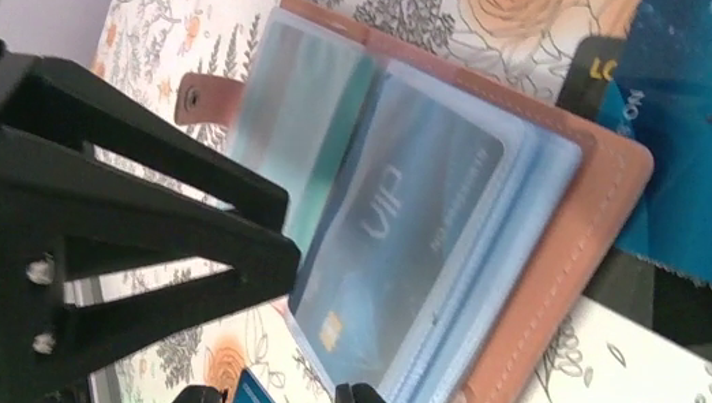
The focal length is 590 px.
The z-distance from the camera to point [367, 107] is 18.0 cm.
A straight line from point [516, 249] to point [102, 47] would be 42.2 cm long.
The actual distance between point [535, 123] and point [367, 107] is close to 5.7 cm.
